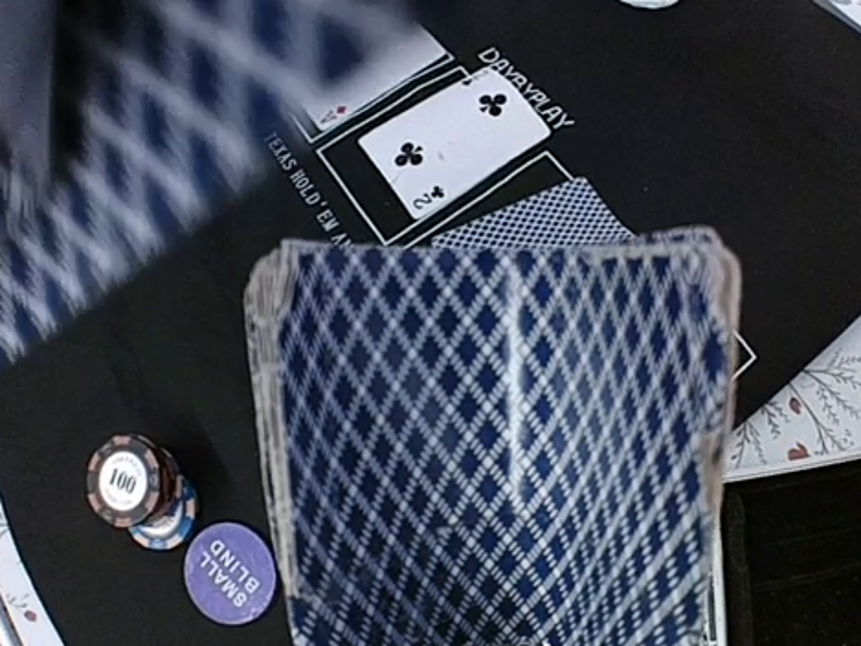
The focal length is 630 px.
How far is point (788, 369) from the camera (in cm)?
25.9
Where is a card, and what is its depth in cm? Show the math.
Pixel: (459, 134)
Edge pixels: (388, 182), (518, 93)
Size in pixels = sqrt((518 - 388)^2 + (182 - 93)^2) = 158 px
Physical size ≈ 8.5 cm
Distance = focal length * physical size / size in pixels = 630 * 8.5 / 158 = 33.9 cm
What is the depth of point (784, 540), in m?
0.232
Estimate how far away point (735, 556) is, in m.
0.216
